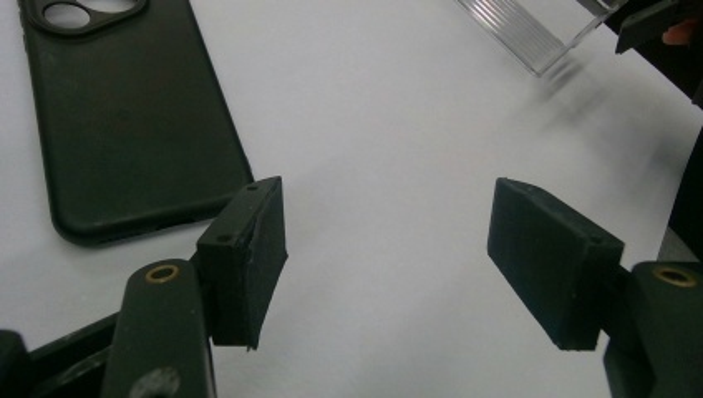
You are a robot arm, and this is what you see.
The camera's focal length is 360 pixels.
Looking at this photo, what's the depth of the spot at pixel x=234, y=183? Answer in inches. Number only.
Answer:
6.4
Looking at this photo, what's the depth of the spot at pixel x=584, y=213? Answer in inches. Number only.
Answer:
10.3
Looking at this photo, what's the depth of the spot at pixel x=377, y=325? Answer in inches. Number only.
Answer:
6.5
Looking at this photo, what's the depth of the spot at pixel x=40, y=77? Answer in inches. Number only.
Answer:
6.1
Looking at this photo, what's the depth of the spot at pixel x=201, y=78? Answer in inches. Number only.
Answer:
7.2
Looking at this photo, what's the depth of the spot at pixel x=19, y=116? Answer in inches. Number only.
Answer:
6.0
